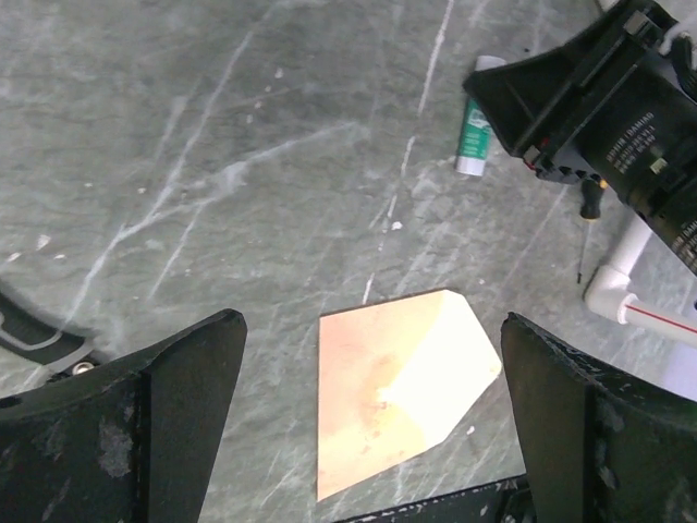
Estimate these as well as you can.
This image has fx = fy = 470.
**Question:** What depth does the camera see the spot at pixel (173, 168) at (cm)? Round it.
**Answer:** The spot at pixel (173, 168) sits about 25 cm away.

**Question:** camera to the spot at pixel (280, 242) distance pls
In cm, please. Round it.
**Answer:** Roughly 29 cm.

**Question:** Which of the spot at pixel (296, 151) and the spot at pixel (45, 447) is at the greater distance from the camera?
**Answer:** The spot at pixel (296, 151), it's more distant.

